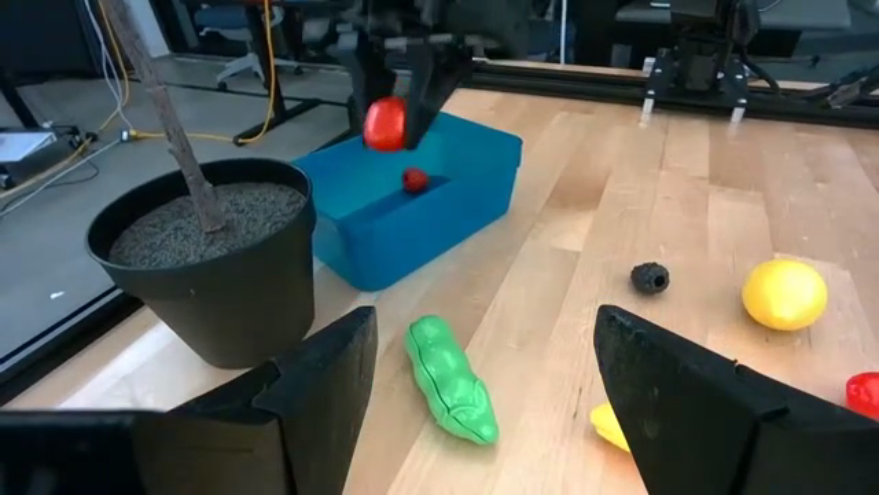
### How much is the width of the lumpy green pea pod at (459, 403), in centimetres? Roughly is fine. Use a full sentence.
For the lumpy green pea pod at (459, 403), the width is 3 centimetres.

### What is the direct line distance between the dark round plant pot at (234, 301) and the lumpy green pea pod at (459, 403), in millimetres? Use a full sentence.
The segment joining the dark round plant pot at (234, 301) and the lumpy green pea pod at (459, 403) has a length of 131 millimetres.

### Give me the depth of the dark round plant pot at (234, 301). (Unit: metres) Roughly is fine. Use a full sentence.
In this image, the depth of the dark round plant pot at (234, 301) is roughly 0.24 metres.

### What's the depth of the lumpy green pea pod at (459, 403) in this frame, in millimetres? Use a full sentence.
The estimated depth of the lumpy green pea pod at (459, 403) from the camera is 227 millimetres.

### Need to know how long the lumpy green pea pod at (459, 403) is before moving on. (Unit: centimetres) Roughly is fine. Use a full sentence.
From one end to the other, the lumpy green pea pod at (459, 403) is roughly 8 centimetres.

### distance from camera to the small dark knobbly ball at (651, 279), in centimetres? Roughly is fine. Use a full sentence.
The distance between the lens and the small dark knobbly ball at (651, 279) is 31 centimetres.

